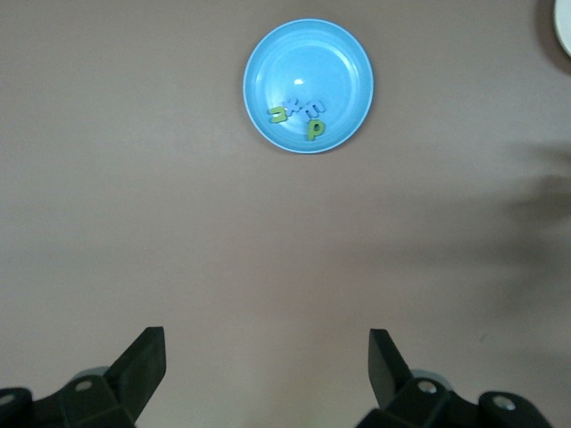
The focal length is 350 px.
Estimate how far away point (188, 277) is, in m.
0.62
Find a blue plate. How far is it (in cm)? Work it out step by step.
Location: (308, 76)
Endpoints: (278, 27), (337, 145)
Size in pixels = √((337 - 278)² + (145 - 27)²) = 132 px
True size ≈ 19.9 cm
Distance from the camera = focal length · true size / size in pixels = 350 · 19.9 / 132 = 52.8 cm
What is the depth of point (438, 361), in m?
0.62
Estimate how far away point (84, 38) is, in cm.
56.3
